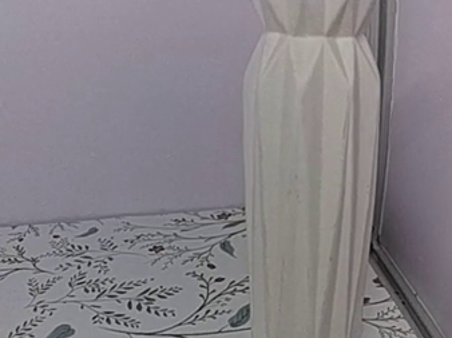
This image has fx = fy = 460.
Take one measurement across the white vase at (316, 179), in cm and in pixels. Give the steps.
True size ≈ 7.2 cm
Edges: (246, 179), (373, 179)
Apparent size = 373 - 246 = 127 px
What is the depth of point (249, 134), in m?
0.255
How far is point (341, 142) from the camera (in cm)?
22.7
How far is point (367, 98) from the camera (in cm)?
22.6
